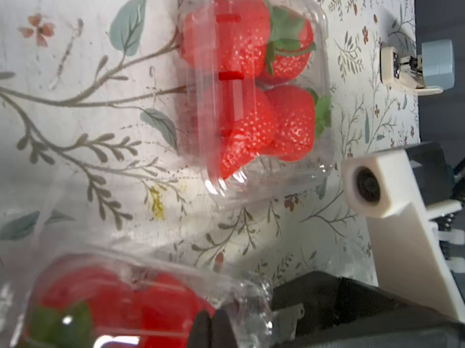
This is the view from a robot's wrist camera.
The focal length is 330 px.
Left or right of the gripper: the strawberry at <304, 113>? Right
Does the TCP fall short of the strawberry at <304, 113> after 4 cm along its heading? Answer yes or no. Yes
